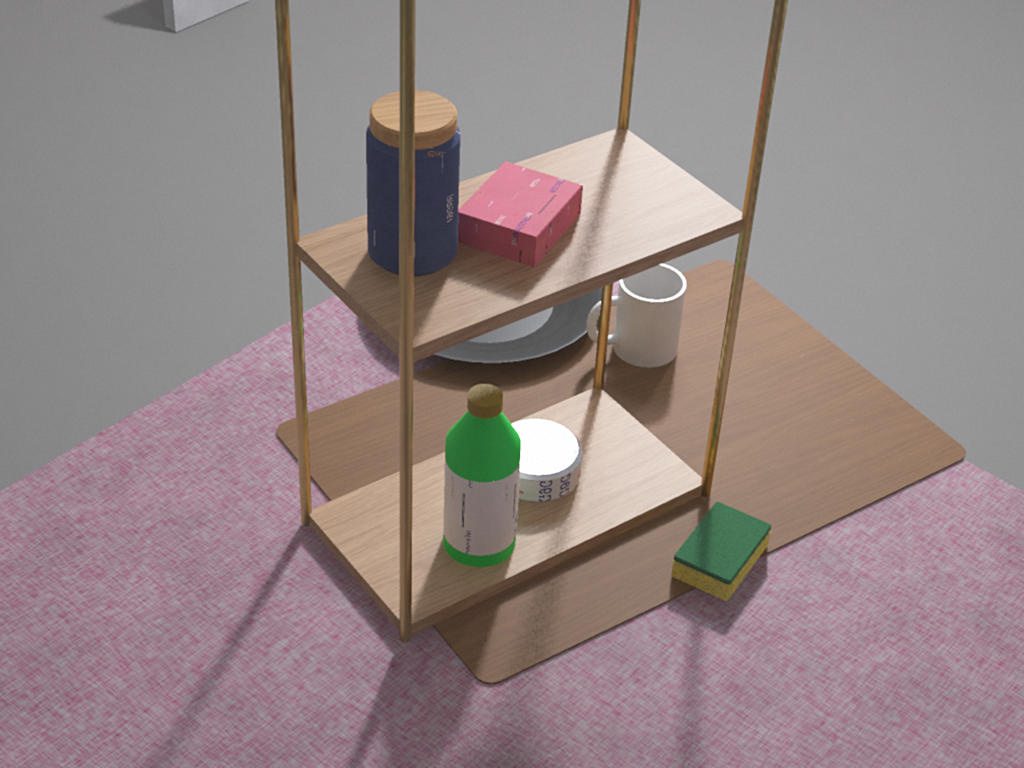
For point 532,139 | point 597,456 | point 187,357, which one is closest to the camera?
point 597,456

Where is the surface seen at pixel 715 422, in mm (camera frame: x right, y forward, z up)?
(186, 1563, -35)

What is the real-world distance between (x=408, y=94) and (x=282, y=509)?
0.574 meters

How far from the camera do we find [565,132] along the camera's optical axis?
11.080ft

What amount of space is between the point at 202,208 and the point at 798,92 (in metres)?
1.262

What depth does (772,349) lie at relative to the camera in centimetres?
180.2

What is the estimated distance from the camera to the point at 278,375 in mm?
1739

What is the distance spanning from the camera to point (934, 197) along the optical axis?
10.664ft

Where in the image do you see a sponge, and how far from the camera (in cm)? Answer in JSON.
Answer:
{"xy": [721, 550], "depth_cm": 152.9}

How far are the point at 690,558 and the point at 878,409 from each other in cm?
32.8

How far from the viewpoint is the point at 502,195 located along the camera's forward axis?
1.382m

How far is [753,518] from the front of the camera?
1563 millimetres

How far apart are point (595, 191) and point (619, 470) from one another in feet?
1.000

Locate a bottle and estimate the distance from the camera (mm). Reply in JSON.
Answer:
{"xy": [481, 482], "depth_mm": 1454}

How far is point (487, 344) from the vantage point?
178.0 cm

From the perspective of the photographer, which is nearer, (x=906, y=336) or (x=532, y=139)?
(x=906, y=336)

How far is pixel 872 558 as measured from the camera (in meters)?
1.572

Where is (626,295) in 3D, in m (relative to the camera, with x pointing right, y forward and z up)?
(0.116, 1.730, 0.089)
